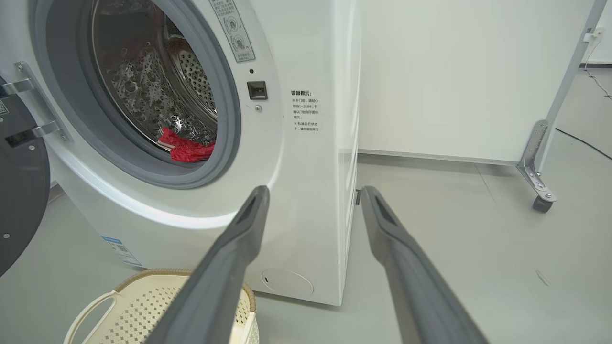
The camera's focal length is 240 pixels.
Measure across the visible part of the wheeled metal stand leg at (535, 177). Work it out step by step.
Real span ≈ 23.8 cm
Endpoints: (531, 134), (539, 211)
Span in the image = √((539 - 531)² + (211 - 134)²) = 77 px
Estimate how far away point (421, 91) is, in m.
0.717
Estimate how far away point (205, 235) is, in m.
0.419
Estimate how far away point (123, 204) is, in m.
0.430
